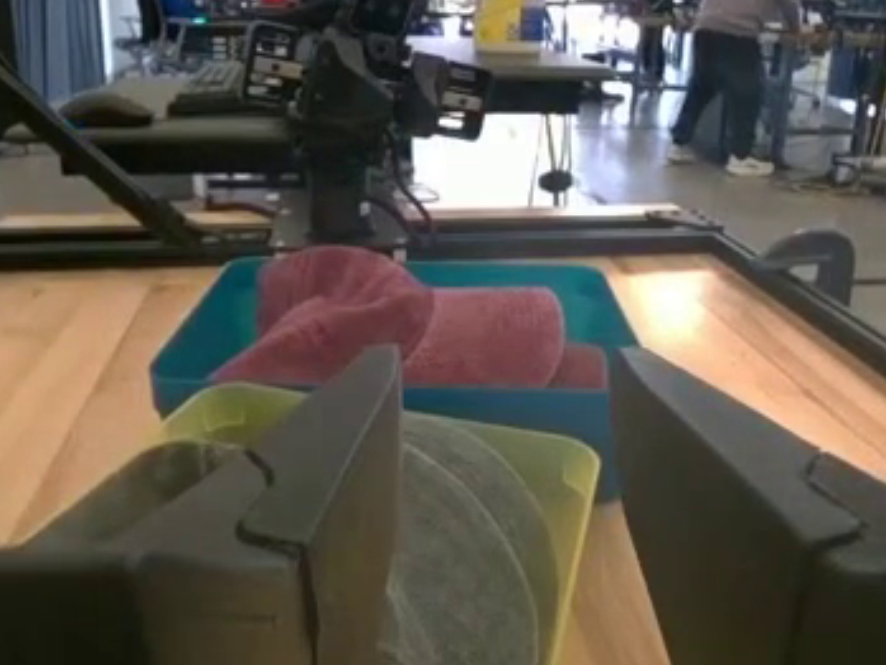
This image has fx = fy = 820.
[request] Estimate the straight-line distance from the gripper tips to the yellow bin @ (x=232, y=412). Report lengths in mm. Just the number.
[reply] 292
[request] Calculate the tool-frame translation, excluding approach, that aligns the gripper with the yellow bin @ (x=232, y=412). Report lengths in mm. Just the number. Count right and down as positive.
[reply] -105, 150
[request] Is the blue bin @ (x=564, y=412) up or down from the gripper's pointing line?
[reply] down
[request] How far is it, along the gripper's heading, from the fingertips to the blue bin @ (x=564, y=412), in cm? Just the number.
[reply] 24.5
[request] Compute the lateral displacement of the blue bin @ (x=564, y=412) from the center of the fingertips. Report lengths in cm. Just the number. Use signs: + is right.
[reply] 5.0
